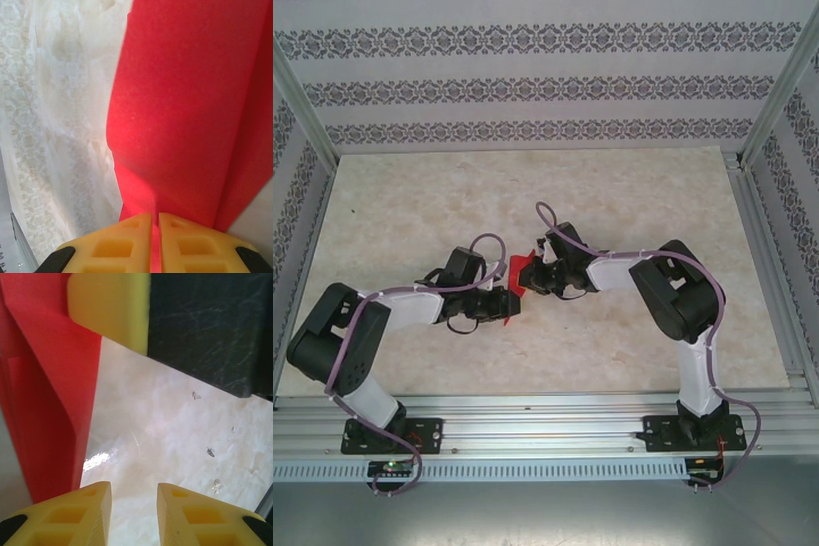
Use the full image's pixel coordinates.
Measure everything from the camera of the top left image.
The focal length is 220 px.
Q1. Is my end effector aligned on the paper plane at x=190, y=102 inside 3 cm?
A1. Nope

